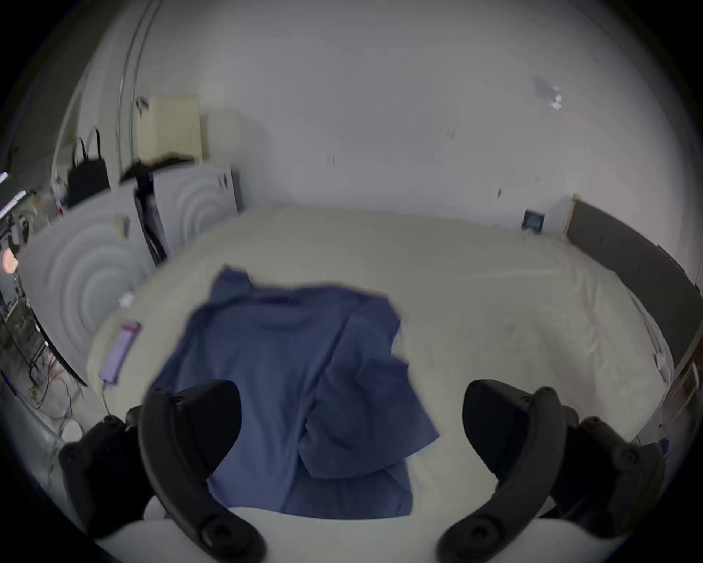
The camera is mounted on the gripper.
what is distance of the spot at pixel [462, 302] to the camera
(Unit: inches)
15.6 in
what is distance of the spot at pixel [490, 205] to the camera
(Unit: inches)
40.6 in
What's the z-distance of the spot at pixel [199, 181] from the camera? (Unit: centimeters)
81.9 cm
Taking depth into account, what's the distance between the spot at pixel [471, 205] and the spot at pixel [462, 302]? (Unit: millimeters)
949 mm
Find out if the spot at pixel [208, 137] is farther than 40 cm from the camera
yep
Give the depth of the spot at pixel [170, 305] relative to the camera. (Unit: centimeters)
34.7 cm
